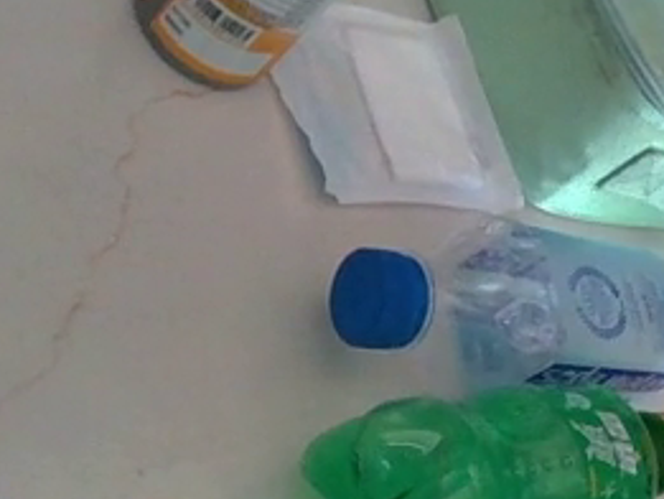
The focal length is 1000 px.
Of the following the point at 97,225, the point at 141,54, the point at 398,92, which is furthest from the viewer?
the point at 398,92

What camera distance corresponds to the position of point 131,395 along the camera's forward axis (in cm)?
29.7

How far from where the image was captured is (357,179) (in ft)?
1.278

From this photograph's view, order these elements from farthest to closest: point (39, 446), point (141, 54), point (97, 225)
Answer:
1. point (141, 54)
2. point (97, 225)
3. point (39, 446)

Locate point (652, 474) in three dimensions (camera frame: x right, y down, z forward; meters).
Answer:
(0.105, 0.074, 0.315)

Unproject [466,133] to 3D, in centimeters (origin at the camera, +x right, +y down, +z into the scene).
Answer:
(5.9, -5.1, 43.8)

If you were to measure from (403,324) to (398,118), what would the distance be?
129 millimetres

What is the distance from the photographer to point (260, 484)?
1.000 ft

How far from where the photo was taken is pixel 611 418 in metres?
0.315

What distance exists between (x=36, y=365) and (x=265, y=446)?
0.230 feet

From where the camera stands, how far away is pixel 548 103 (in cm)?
42.3

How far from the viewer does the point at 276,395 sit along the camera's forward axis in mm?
323

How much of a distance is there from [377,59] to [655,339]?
0.167m

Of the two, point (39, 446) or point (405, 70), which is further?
point (405, 70)

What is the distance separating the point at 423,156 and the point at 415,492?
0.181 m

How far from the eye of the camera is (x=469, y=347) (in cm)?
34.7

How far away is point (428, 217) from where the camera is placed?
406 mm

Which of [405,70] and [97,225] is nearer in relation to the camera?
[97,225]

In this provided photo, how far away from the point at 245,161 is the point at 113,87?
0.050 m

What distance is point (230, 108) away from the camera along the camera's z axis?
37.5 cm

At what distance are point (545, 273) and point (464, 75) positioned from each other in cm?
14.1

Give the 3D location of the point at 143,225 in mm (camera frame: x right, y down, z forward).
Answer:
(-57, -7, 328)
